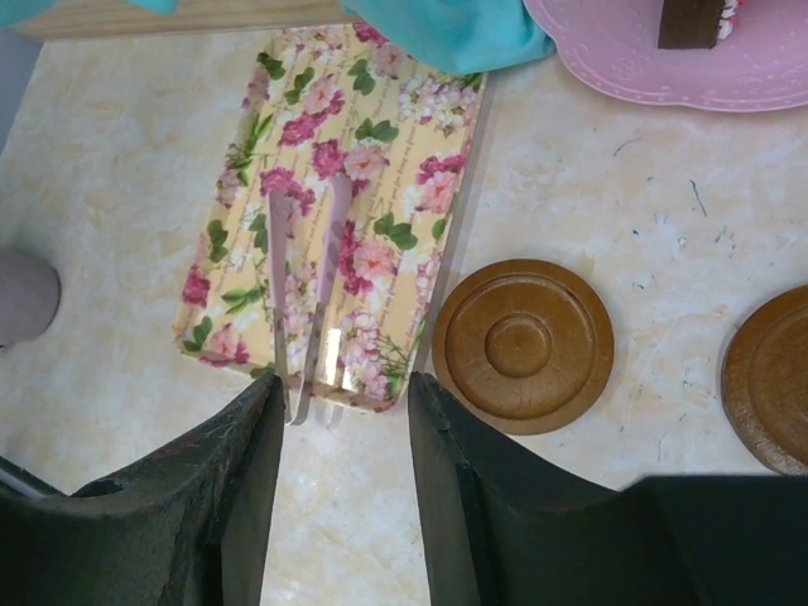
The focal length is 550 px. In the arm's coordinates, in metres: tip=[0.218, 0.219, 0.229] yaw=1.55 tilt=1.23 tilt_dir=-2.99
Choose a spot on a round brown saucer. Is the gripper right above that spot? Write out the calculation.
Round brown saucer: at (524, 340)
Going straight down, the gripper lands at: (504, 439)
Error right in the picture ≈ 0.018 m
Error up in the picture ≈ 0.059 m
Picture right, in the arm's axes = (cos(yaw), sin(yaw)) = (cos(1.55), sin(1.55)) = (0.021, 1.000)
Picture up, in the arm's axes = (-sin(yaw), cos(yaw)) = (-1.000, 0.021)
Move = error right × picture right + error up × picture up = 0.018 × (0.021, 1.000) + 0.059 × (-1.000, 0.021) = (-0.059, 0.019) m
New position = tip + move = (0.218, 0.219) + (-0.059, 0.019) = (0.159, 0.238) m
Distance to move = √((-0.059)² + 0.019²) = 0.062 m
Lined up (within 0.02 m)? 0.062 ≥ 0.02, so no
